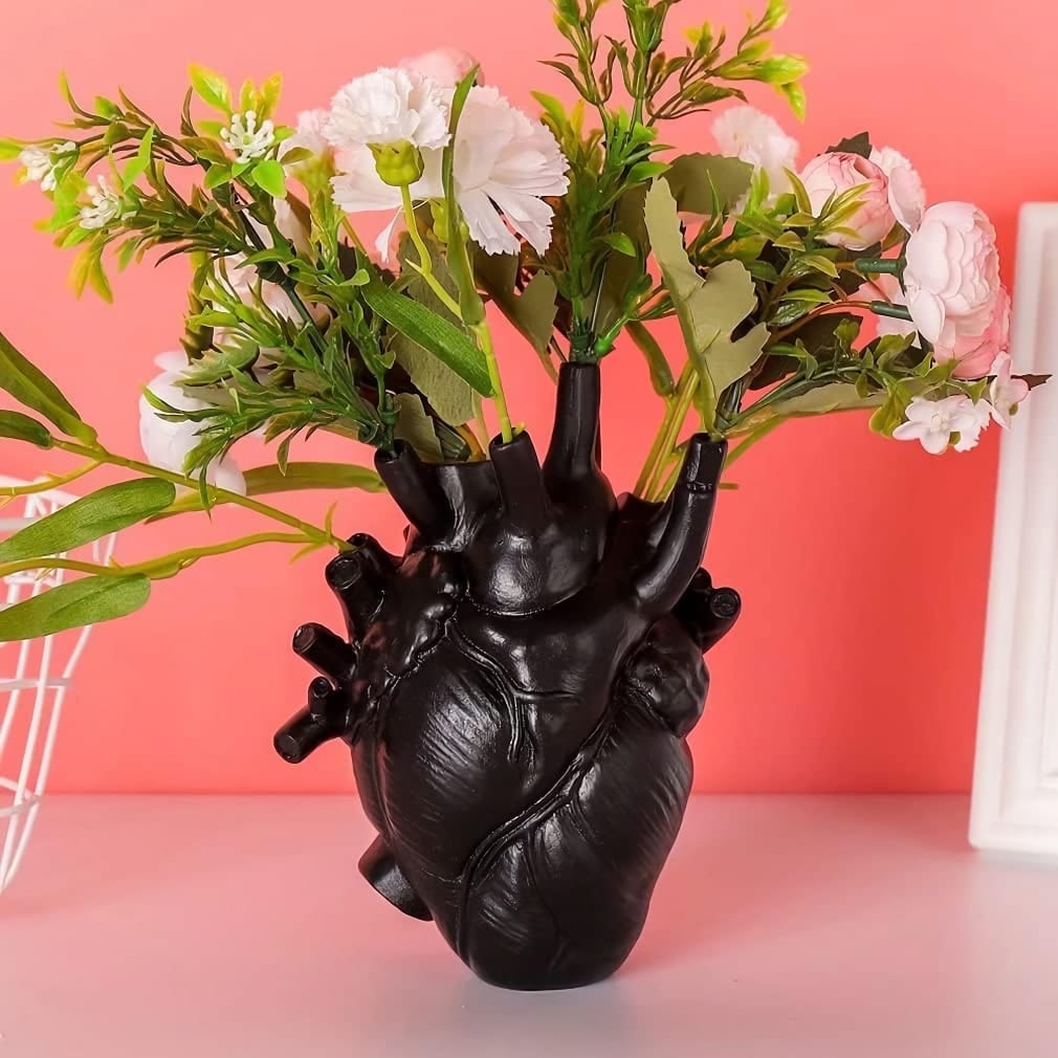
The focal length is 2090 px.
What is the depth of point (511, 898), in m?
0.617
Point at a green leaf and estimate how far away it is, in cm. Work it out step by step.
Pixel: (706, 305)
Edges: (659, 180), (733, 381)
Apparent size = sqrt((733 - 659)**2 + (381 - 180)**2) = 214 px
Physical size ~ 6.1 cm
Distance = focal length * physical size / apparent size = 2090 * 6.1 / 214 = 59.6 cm
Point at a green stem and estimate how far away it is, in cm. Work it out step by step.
Pixel: (211, 491)
Edges: (57, 438), (348, 544)
Apparent size = sqrt((348 - 57)**2 + (544 - 438)**2) = 310 px
Physical size ~ 9.2 cm
Distance = focal length * physical size / apparent size = 2090 * 9.2 / 310 = 62.0 cm
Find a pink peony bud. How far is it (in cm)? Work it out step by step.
Pixel: (952, 273)
Edges: (947, 348), (956, 202)
Apparent size = sqrt((956 - 947)**2 + (348 - 202)**2) = 146 px
Physical size ~ 4.2 cm
Distance = focal length * physical size / apparent size = 2090 * 4.2 / 146 = 60.1 cm
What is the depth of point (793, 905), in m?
0.724
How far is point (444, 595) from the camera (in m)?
0.616
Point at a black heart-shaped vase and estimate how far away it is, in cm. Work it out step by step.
Pixel: (522, 695)
Edges: (497, 982), (568, 364)
Apparent size = sqrt((568 - 497)**2 + (982 - 364)**2) = 622 px
Physical size ~ 18.3 cm
Distance = focal length * physical size / apparent size = 2090 * 18.3 / 622 = 61.5 cm
